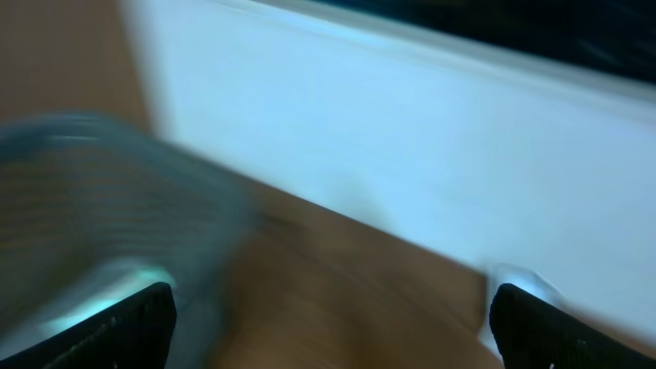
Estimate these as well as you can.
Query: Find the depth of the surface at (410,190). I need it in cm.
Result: 59.0 centimeters.
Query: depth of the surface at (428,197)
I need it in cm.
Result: 58.3 centimeters.
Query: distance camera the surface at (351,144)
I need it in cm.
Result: 58.4 centimeters.
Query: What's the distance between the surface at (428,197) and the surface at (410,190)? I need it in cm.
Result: 3.4 centimeters.
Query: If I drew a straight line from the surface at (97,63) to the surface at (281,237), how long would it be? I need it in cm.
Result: 44.4 centimeters.
